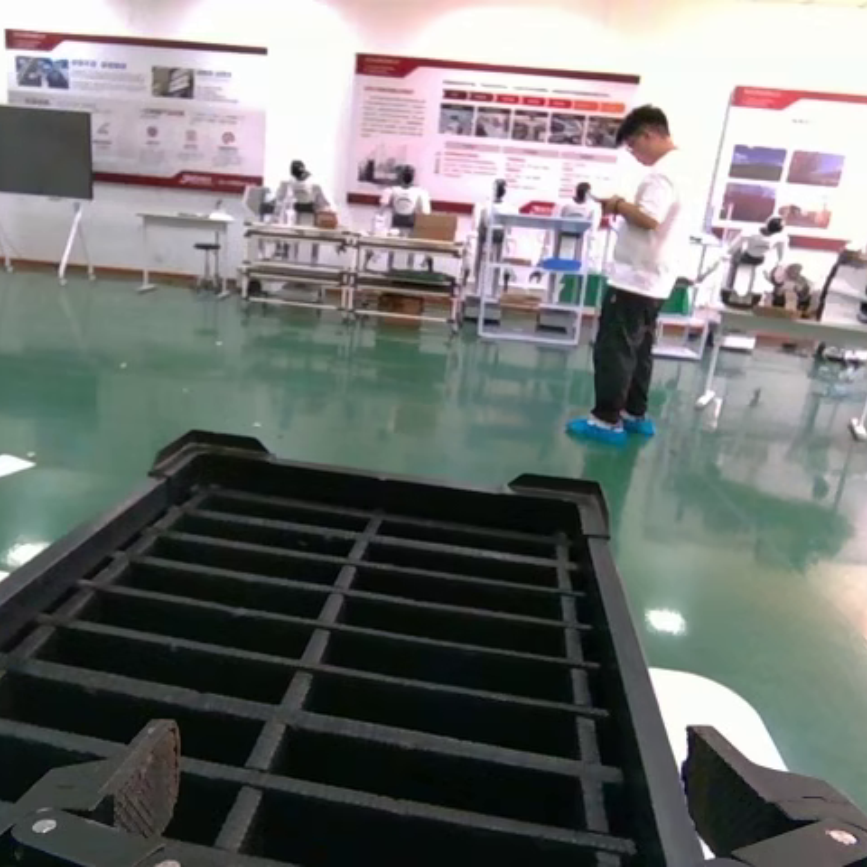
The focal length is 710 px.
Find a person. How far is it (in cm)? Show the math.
Position in the image: (633, 273)
Edge pixels: (612, 441), (660, 108)
Apparent span = sqrt((660 - 612)**2 + (441 - 108)**2) = 336 px
Actual span ~ 159.6 cm
Distance = focal length * actual span / apparent span = 710 * 159.6 / 336 = 337.2 cm
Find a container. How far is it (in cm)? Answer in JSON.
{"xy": [351, 596], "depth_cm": 42.9}
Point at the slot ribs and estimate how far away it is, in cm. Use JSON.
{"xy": [430, 817], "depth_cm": 27.2}
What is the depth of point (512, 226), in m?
5.82
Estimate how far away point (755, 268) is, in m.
4.61
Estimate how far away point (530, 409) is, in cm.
415.5
